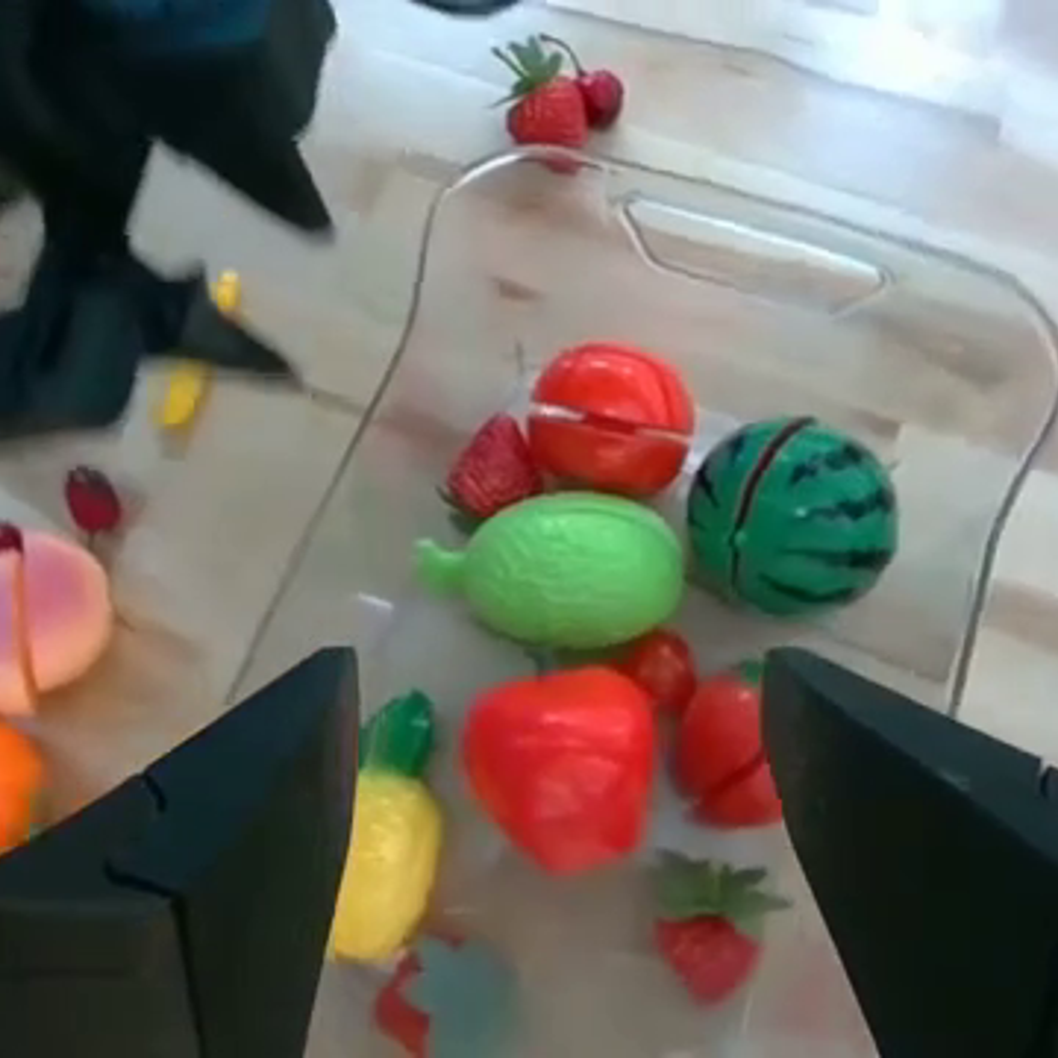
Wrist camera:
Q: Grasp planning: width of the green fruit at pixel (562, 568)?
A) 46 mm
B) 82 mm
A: A
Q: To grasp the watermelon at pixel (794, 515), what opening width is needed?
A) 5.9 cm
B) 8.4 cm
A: A
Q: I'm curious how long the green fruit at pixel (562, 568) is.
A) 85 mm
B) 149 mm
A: A
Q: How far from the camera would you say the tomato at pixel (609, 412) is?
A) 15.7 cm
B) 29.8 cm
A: B
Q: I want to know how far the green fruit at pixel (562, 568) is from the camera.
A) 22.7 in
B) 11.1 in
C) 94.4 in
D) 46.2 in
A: B
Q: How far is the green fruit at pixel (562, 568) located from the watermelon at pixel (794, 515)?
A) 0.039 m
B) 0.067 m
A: B
